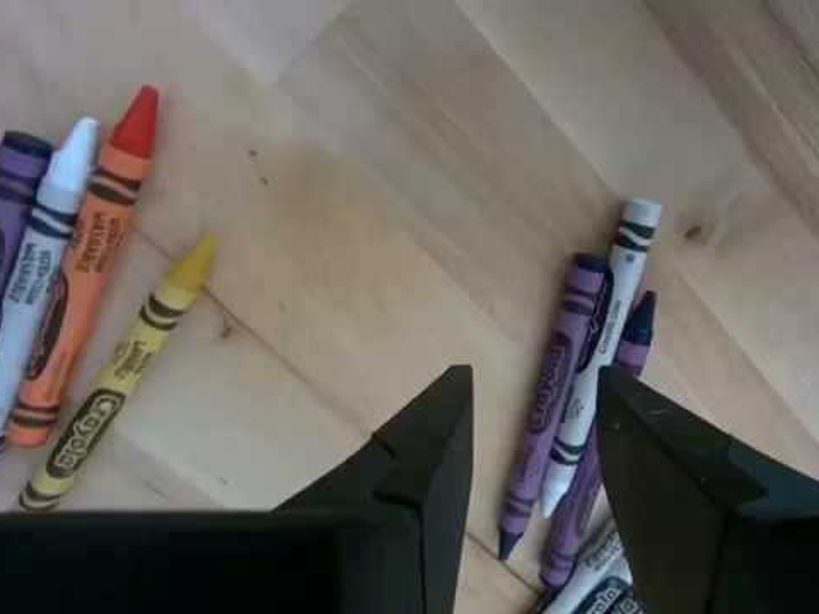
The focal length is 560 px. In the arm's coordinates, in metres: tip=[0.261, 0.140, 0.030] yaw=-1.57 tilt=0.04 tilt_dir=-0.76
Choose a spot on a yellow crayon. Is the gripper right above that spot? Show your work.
Yellow crayon: at (173, 297)
Spot straight below the gripper: (528, 328)
Error right in the image ~ -0.084 m
Error up in the image ~ 0.013 m
Image right, in the arm's axes = (cos(yaw), sin(yaw)) = (cos(-1.57), sin(-1.57)) = (0.001, -1.000)
Image up, in the arm's axes = (-sin(yaw), cos(yaw)) = (1.000, 0.001)
Move = error right * image right + error up * image up = -0.084 * (0.001, -1.000) + 0.013 * (1.000, 0.001) = (0.013, 0.084) m
Goal = tip + move = (0.261, 0.140) + (0.013, 0.084) = (0.274, 0.224) m
Length of the move = sqrt(0.013**2 + 0.084**2) = 0.085 m
Lined up (within 0.02 m)? 0.085 >= 0.02, so no
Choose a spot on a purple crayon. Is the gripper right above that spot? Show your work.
Purple crayon: at (582, 314)
Spot straight below the gripper: (528, 328)
Error right in the image ~ 0.013 m
Error up in the image ~ 0.007 m
Image right, in the arm's axes = (cos(yaw), sin(yaw)) = (cos(-1.57), sin(-1.57)) = (0.001, -1.000)
Image up, in the arm's axes = (-sin(yaw), cos(yaw)) = (1.000, 0.001)
Move = error right * image right + error up * image up = 0.013 * (0.001, -1.000) + 0.007 * (1.000, 0.001) = (0.007, -0.013) m
Goal = tip + move = (0.261, 0.140) + (0.007, -0.013) = (0.268, 0.127) m
Length of the move = sqrt(0.007**2 + (-0.013)**2) = 0.015 m
Lined up (within 0.02 m)? 0.015 < 0.02, so yes
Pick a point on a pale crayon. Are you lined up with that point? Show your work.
Pale crayon: at (50, 224)
Spot straight below the gripper: (528, 328)
Error right in the image ~ -0.106 m
Error up in the image ~ 0.031 m
Image right, in the arm's axes = (cos(yaw), sin(yaw)) = (cos(-1.57), sin(-1.57)) = (0.001, -1.000)
Image up, in the arm's axes = (-sin(yaw), cos(yaw)) = (1.000, 0.001)
Move = error right * image right + error up * image up = -0.106 * (0.001, -1.000) + 0.031 * (1.000, 0.001) = (0.031, 0.106) m
Goal = tip + move = (0.261, 0.140) + (0.031, 0.106) = (0.292, 0.246) m
Length of the move = sqrt(0.031**2 + 0.106**2) = 0.110 m
Lined up (within 0.02 m)? 0.110 >= 0.02, so no
